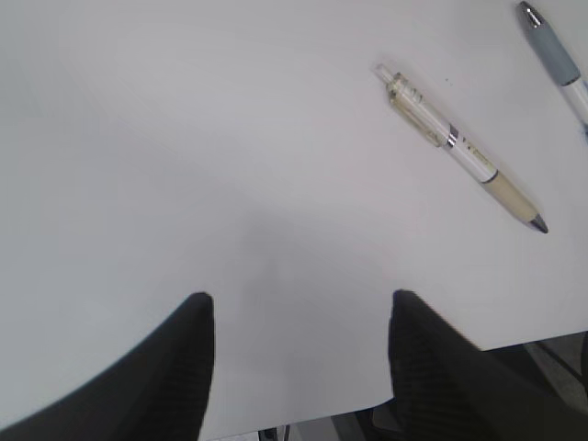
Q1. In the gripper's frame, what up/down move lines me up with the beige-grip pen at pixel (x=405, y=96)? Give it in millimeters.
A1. 37 mm up

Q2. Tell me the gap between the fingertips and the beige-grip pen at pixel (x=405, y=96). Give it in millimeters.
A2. 178 mm

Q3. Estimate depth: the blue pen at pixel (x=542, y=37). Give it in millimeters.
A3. 268 mm

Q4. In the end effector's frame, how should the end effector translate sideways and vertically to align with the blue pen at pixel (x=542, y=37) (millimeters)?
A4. 142 mm to the right, 69 mm up

